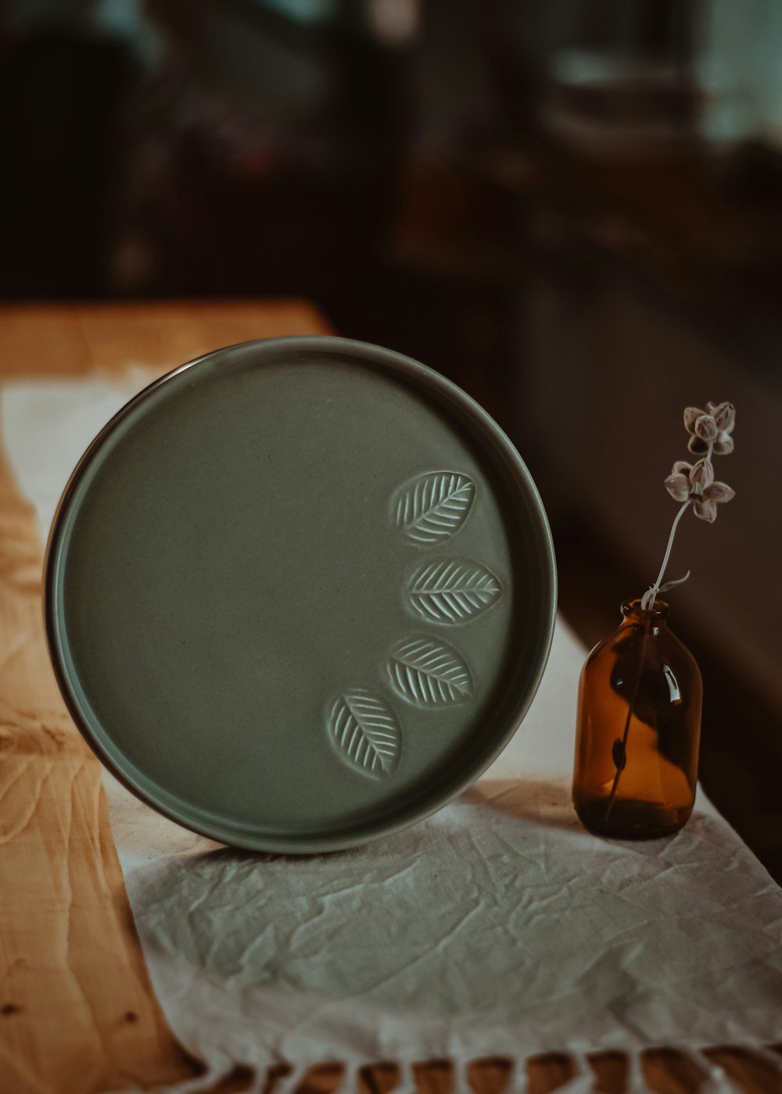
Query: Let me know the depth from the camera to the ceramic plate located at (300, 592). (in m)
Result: 0.859
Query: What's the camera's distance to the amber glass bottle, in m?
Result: 0.884
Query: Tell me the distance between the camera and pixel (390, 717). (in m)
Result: 0.875
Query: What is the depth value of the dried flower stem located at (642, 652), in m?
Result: 0.884
